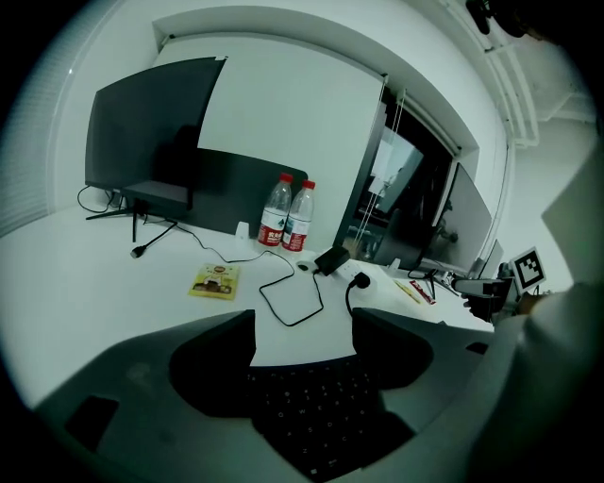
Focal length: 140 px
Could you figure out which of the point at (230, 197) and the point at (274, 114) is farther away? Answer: the point at (274, 114)
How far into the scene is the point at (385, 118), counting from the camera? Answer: 592 mm
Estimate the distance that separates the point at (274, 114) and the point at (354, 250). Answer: 840 mm
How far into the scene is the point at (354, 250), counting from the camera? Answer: 882 mm
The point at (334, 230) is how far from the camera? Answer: 694 mm
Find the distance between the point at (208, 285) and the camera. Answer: 215 mm
